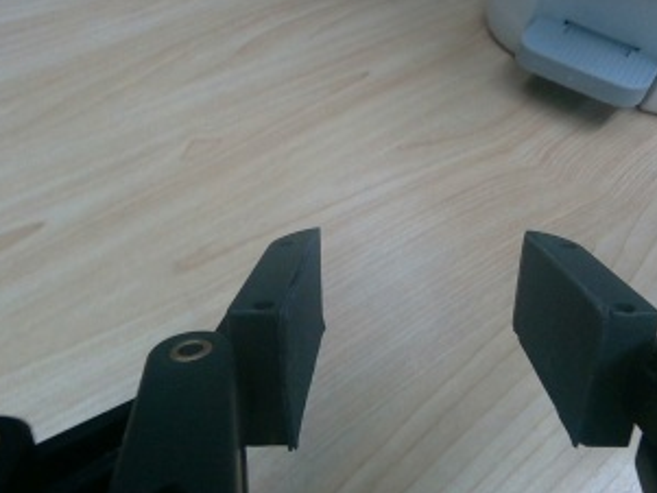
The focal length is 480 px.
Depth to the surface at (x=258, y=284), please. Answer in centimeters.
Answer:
8.4 centimeters.
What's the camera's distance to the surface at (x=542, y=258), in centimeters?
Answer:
It's 9.0 centimeters away.
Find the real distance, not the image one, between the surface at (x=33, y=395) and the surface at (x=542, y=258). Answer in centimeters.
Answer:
About 16.9 centimeters.
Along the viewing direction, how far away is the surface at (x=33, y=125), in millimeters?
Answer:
Somewhere near 247 millimeters.
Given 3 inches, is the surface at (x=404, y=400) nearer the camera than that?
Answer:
no
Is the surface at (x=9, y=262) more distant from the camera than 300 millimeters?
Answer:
no
